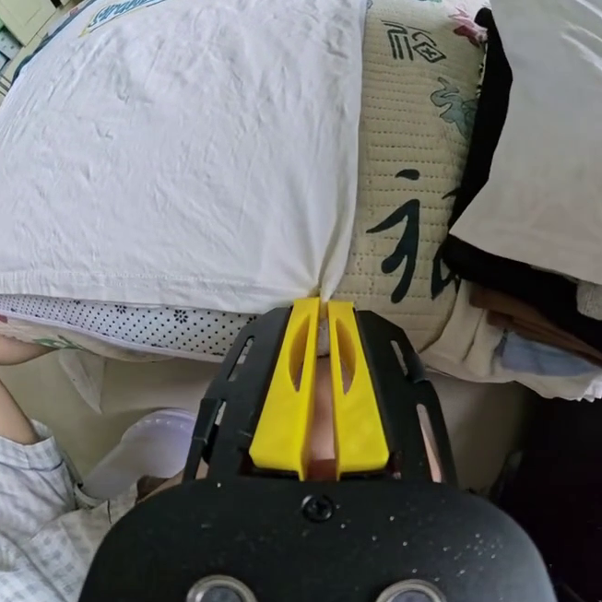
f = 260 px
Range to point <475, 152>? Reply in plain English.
About 183mm.
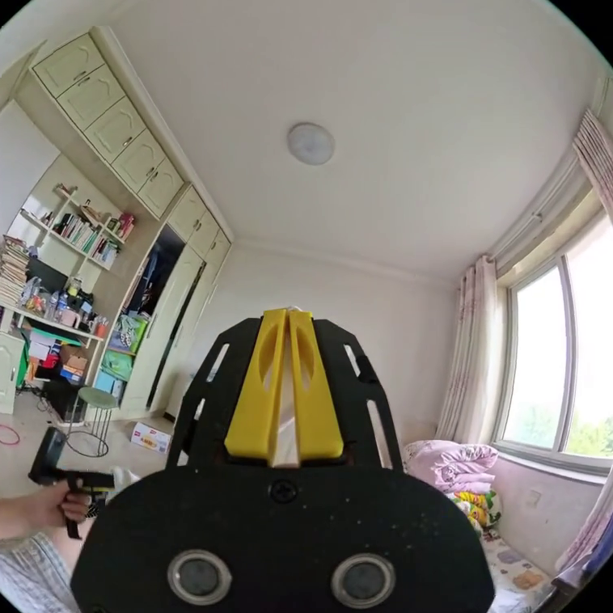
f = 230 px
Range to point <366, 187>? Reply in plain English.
About 2280mm.
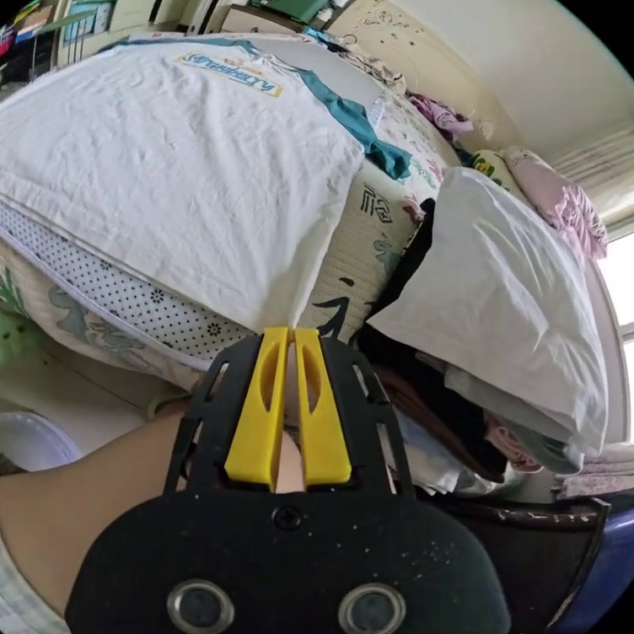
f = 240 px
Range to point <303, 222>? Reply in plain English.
About 289mm.
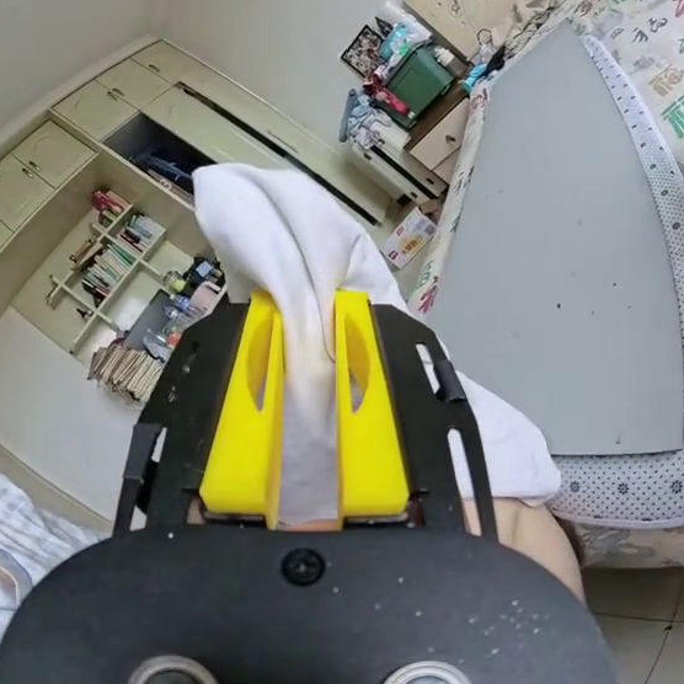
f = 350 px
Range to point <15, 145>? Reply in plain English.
About 1712mm.
